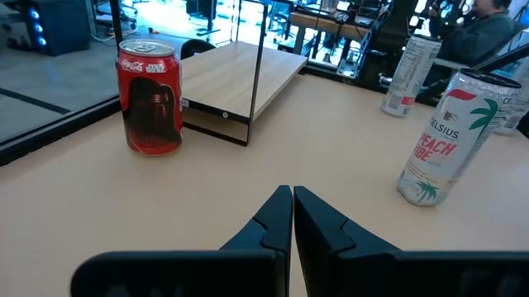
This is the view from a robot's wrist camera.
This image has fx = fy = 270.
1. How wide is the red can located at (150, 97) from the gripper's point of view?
Something like 6.0 centimetres.
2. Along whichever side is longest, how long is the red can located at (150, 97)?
That's around 12.8 centimetres.
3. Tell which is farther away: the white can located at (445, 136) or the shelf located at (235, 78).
The shelf.
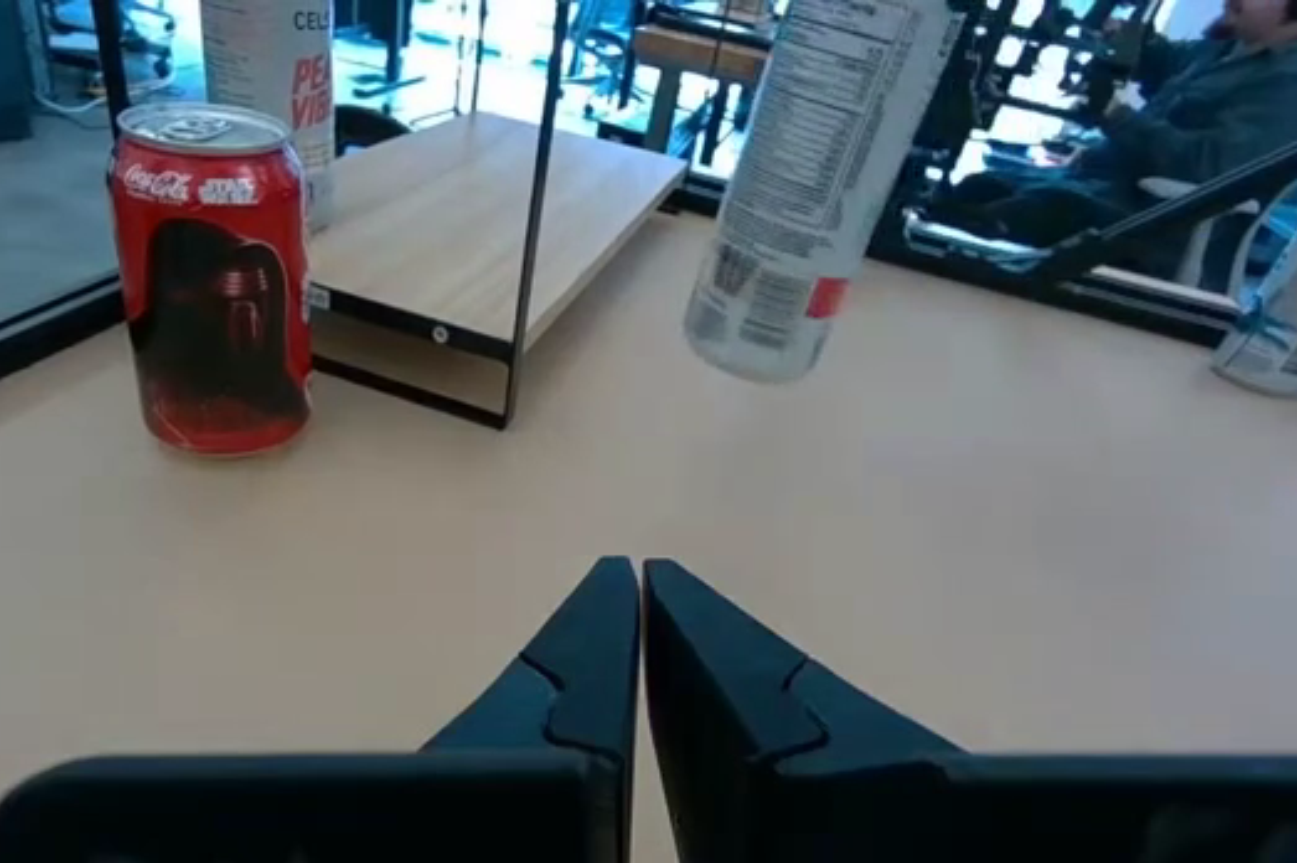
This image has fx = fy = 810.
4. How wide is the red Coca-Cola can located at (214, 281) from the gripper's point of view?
Something like 6.0 centimetres.
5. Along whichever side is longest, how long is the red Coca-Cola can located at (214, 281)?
That's around 12.7 centimetres.
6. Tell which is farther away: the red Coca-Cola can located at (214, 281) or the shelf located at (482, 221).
The shelf.
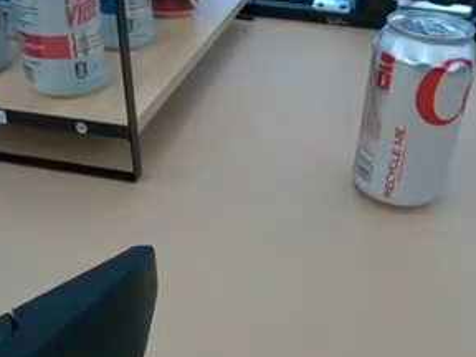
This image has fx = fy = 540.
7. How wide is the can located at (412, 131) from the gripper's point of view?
Something like 6.6 centimetres.
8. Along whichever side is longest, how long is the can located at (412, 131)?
That's around 13.8 centimetres.
